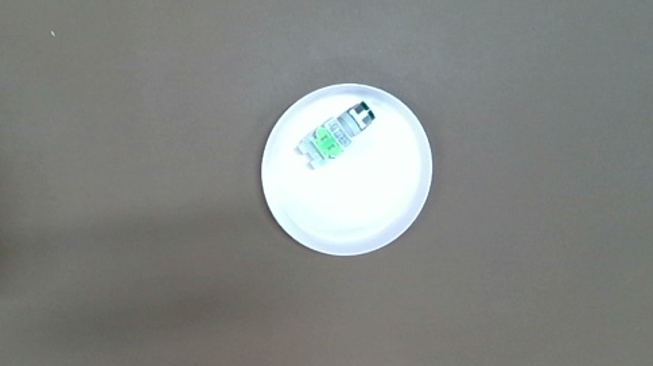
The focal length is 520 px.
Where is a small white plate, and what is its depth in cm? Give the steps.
Pixel: (348, 206)
Endpoints: (261, 169), (431, 169)
Apparent span = 431 - 261 = 170 px
True span ~ 18.3 cm
Distance from the camera = focal length * true span / apparent span = 520 * 18.3 / 170 = 56.0 cm
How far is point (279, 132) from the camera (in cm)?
55.5
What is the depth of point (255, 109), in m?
0.56
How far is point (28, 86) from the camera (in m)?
0.56
